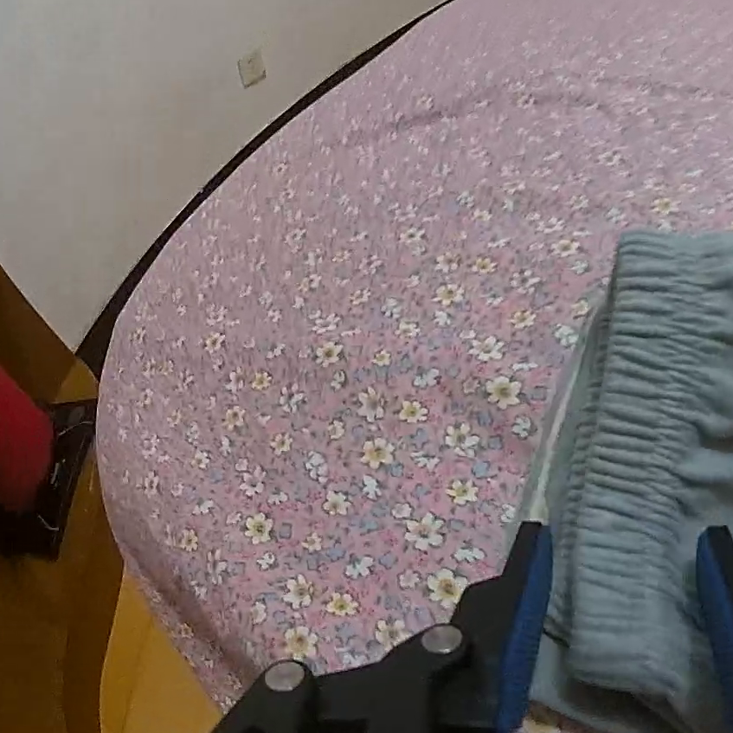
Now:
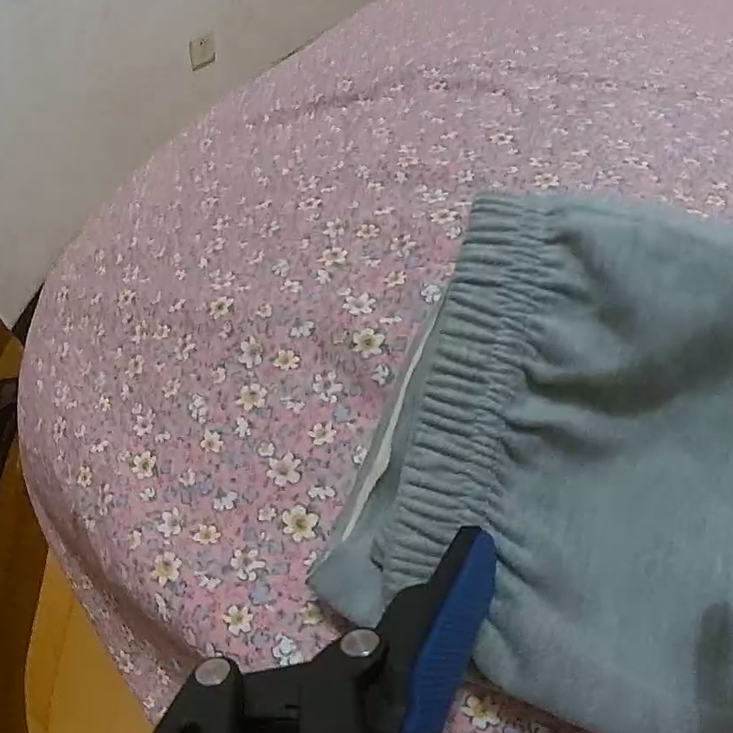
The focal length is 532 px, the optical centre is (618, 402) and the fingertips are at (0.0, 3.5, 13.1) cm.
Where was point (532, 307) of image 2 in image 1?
[699, 359]
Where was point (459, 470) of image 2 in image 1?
[636, 529]
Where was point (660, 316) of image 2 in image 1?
out of view
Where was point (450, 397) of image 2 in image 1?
[621, 457]
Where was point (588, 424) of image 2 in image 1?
out of view
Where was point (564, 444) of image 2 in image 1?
out of view
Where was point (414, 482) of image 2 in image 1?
[591, 543]
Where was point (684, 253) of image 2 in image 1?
out of view
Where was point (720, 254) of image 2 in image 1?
out of view
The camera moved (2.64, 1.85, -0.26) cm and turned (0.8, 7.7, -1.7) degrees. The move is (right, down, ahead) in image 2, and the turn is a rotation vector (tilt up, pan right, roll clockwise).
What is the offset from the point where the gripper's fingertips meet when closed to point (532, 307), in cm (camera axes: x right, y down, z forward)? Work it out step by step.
Match in image 1: (699, 359)
Lens distortion: small
Corrected for the turn = (699, 359) rotated by (-0.8, -7.7, 1.7) degrees = (628, 368)
Disparity in x = 628 − 532 = 96 px
Pixels from centre = 628 − 618 = 10 px
Depth = (focal length × move right − pixels from centre × move ahead) / disparity = (532 × 2.64 − 10 × (-0.26)) / 96 = (1404.48 − (-2.6)) / 96 = 1407.08 / 96 = 14.7 cm
Right of the camera = (x − centre x) × depth / focal length = (532 − 618) × 14.7 / 532 = -2.4 cm
Down from the camera = (y − centre y) × depth / focal length = (307 − 402) × 14.7 / 532 = -2.6 cm
From the fingertips = (right, down, depth) − fingertips = (-2.4, -2.6, 14.7) − (0.0, 3.5, 13.1) = (-2.4, -6.1, 1.6) cm
Would closing now pinch that exact spot? no
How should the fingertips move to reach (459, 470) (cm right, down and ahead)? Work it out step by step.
Match in image 1: (636, 529)
Lens distortion: small
Corrected for the turn = (636, 529) rotated by (-0.8, -7.7, 1.7) degrees = (560, 537)
Disparity in x = 560 − 459 = 101 px
Pixels from centre = 560 − 618 = -58 px
Depth = (focal length × move right − pixels from centre × move ahead) / disparity = (532 × 2.64 − (-58) × (-0.26)) / 101 = (1404.48 − 15.08) / 101 = 1389.4 / 101 = 13.8 cm
Right of the camera = (x − centre x) × depth / focal length = (459 − 618) × 13.8 / 532 = -4.1 cm
Down from the camera = (y − centre y) × depth / focal length = (470 − 402) × 13.8 / 532 = 1.8 cm
From the fingertips = (right, down, depth) − fingertips = (-4.1, 1.8, 13.8) − (0.0, 3.5, 13.1) = (-4.1, -1.7, 0.7) cm
Would closing now pinch that exact spot? maybe
